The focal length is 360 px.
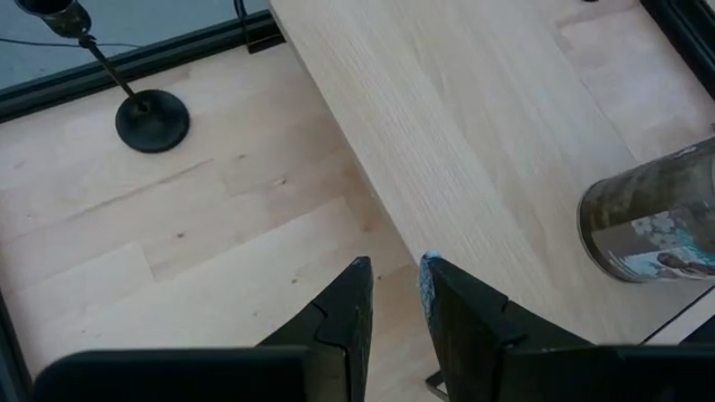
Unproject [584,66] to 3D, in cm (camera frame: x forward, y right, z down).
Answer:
(47.7, 29.9, -18.5)

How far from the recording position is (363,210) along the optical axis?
0.382 meters

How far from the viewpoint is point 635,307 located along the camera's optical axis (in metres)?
0.244

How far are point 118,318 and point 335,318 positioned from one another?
340 mm

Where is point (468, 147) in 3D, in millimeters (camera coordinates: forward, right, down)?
(253, 76, -40)

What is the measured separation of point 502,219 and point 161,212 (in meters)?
0.307

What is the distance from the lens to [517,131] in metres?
0.263

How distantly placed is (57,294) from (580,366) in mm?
409

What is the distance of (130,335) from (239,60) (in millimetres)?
297

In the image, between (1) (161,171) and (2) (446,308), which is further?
(1) (161,171)

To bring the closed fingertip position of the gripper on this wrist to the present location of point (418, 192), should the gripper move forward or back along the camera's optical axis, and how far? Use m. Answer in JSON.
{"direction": "forward", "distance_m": 0.129}

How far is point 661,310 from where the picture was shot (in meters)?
0.247

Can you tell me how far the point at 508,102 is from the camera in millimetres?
268

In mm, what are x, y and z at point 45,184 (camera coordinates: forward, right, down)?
(337, -297, -19)

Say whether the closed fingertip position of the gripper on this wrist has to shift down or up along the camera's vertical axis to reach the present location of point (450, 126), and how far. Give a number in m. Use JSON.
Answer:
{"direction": "up", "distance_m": 0.074}

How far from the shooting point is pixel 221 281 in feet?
1.123

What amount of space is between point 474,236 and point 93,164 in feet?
1.174

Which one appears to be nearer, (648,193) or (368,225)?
(648,193)

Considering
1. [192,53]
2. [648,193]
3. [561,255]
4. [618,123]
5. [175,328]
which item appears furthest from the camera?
[618,123]

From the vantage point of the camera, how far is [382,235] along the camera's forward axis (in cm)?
37.9

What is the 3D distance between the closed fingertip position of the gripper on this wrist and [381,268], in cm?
26.5

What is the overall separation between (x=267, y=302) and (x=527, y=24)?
33.2 cm

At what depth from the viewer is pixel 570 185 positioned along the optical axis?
0.259 metres

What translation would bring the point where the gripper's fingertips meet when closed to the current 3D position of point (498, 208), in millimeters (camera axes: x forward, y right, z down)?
(136, 84, -17)

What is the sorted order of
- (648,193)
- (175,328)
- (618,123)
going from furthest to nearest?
(618,123)
(175,328)
(648,193)

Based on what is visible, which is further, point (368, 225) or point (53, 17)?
point (368, 225)

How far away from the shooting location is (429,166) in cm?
24.5
